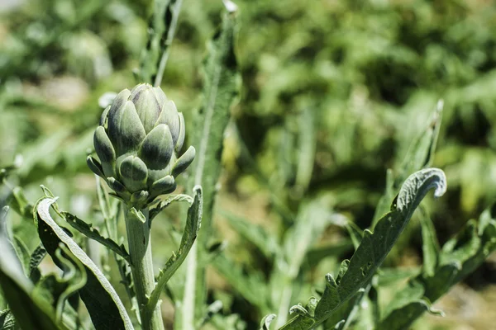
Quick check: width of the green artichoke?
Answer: About 4in across.
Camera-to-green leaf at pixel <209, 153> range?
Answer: 33in from the camera.
